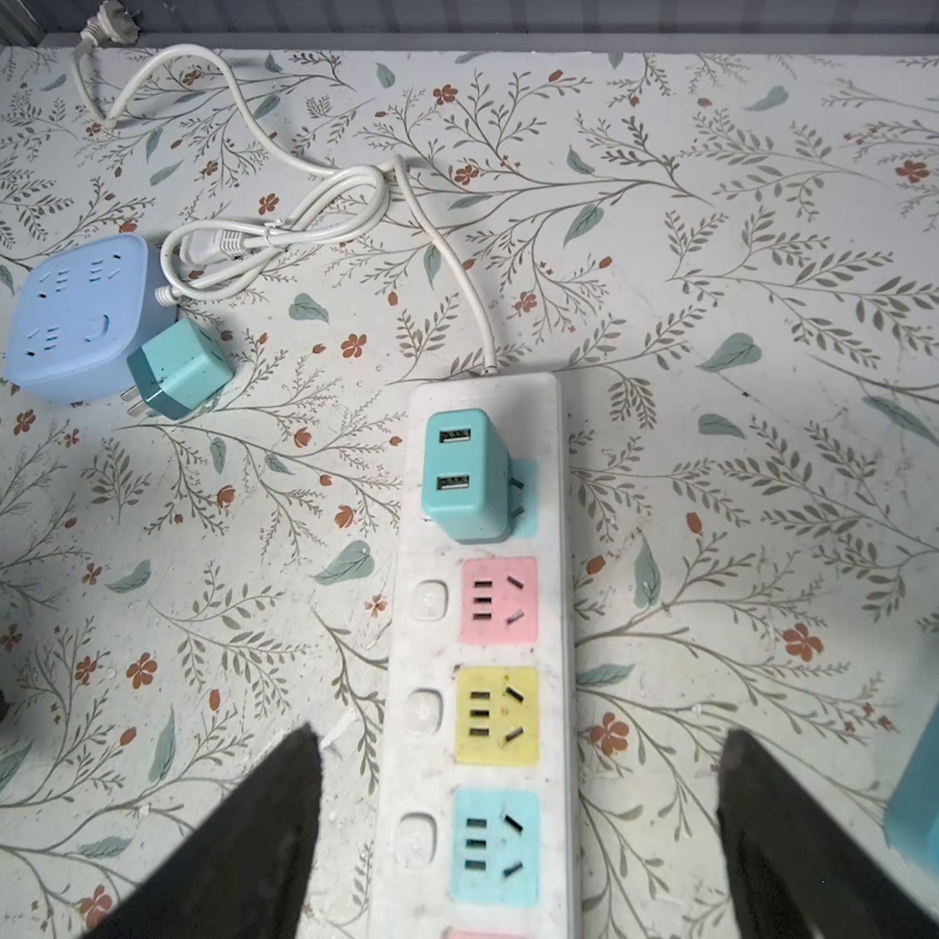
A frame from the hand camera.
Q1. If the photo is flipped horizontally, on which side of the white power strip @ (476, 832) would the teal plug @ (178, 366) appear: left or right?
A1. right

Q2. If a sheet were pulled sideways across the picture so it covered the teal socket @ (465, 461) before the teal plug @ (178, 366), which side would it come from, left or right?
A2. right

